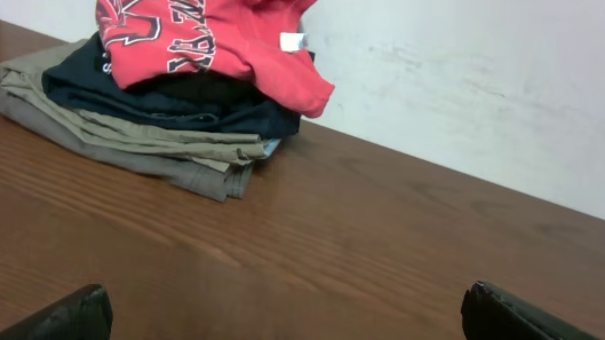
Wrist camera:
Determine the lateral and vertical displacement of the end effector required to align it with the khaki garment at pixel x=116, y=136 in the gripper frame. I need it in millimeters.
left 177 millimeters, then down 63 millimeters
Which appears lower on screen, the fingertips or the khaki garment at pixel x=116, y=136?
the fingertips
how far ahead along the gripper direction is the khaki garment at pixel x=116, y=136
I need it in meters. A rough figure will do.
0.29 meters
